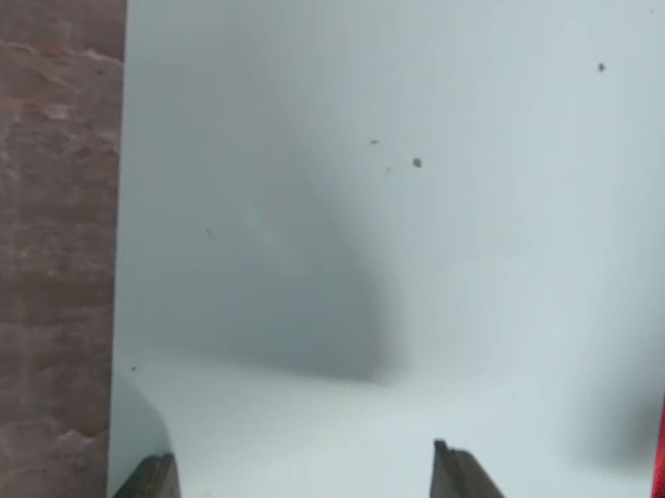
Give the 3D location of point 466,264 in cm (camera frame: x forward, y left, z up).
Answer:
(11.8, -3.0, -0.3)

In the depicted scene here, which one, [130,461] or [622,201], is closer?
[130,461]

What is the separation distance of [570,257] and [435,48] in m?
0.06

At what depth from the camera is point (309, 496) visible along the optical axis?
113mm

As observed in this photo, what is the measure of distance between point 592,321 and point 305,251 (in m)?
0.08

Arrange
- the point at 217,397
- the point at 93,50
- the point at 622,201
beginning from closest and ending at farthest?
the point at 93,50 < the point at 217,397 < the point at 622,201

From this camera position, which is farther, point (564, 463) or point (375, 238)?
point (564, 463)

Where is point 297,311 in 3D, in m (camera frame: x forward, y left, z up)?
(0.103, 0.007, -0.011)

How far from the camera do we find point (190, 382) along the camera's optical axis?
9.7cm

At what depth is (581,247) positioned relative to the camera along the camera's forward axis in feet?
0.43

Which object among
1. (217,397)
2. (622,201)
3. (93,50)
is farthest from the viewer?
(622,201)

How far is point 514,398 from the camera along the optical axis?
0.13 meters

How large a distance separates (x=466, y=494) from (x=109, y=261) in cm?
6.9

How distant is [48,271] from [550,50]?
0.11m

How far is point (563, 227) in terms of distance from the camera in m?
0.13

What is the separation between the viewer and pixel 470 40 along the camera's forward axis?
4.21 inches

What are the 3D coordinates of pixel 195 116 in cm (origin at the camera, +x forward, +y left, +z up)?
(8.7, 2.5, 2.2)

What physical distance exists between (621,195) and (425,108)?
0.06 metres

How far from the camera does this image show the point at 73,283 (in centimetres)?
8.4

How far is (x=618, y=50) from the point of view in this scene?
12.4 cm

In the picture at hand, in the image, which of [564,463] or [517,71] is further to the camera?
[564,463]

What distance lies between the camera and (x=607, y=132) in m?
0.13

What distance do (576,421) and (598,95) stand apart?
79mm
